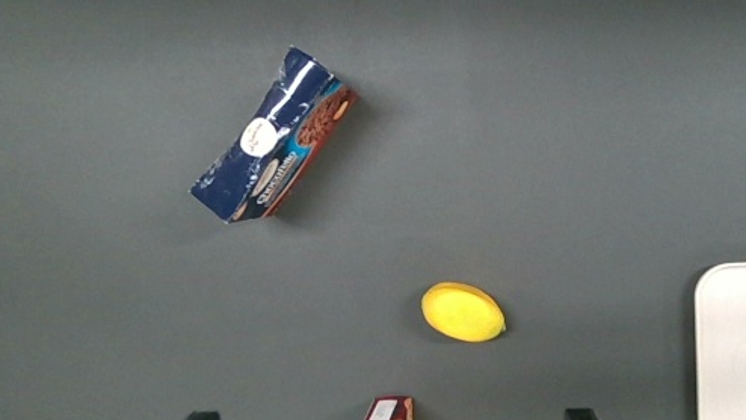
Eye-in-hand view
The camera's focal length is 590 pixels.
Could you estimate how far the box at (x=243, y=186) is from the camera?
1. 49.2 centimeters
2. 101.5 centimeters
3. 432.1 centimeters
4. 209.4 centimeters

1.

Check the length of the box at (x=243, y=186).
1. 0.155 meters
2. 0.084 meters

1.

